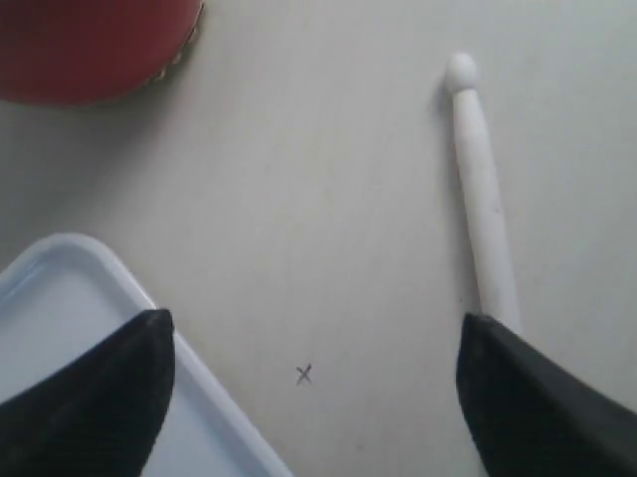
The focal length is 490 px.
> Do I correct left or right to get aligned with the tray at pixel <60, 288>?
left
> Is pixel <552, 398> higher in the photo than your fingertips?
no
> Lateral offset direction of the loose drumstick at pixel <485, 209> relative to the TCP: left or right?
right
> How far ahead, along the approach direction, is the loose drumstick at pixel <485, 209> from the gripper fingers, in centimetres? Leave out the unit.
9.9
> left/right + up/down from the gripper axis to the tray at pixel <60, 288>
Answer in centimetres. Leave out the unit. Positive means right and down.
[-12.6, 4.6]
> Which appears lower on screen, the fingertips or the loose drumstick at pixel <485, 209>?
the fingertips
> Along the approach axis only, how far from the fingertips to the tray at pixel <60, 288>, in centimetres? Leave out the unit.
11.2
